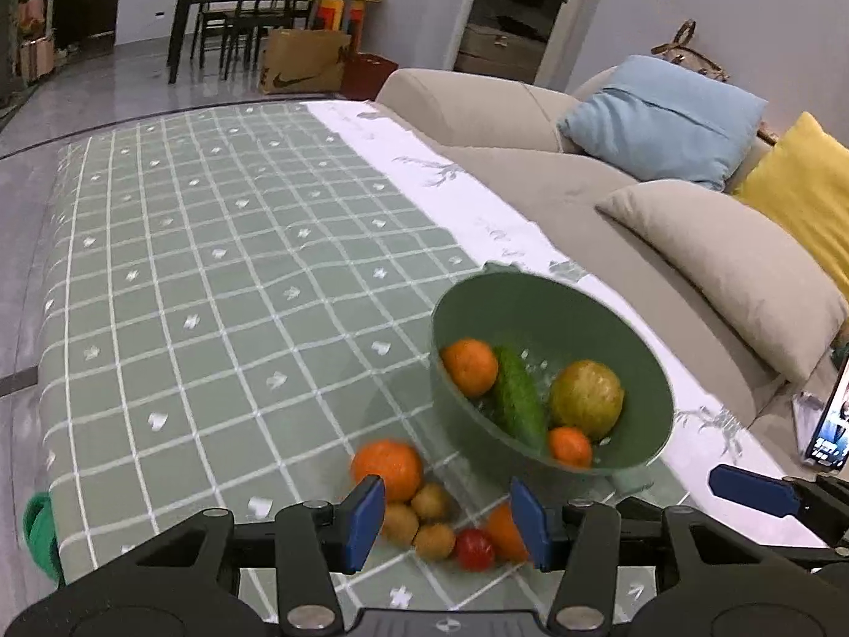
[request] When the wrist drifts left in the image from above the phone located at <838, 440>, is it going toward or away from the green cucumber?
[reply] toward
[request] Picture this frame reflected across its vertical center line. On which side of the yellow-green fruit located at <585, 393>, left or right, does the brown kiwi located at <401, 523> land?
[reply] right
[request] Would the brown kiwi need a longer hook than the phone to pull it in to the camera?
[reply] no
[request] If the image is given a quarter turn counterclockwise, would the phone end up above or below the brown kiwi?
[reply] above
[request] Which way, right or left, is the wrong direction to pan the camera to centre the blue cushion located at <660, 118>?
[reply] left
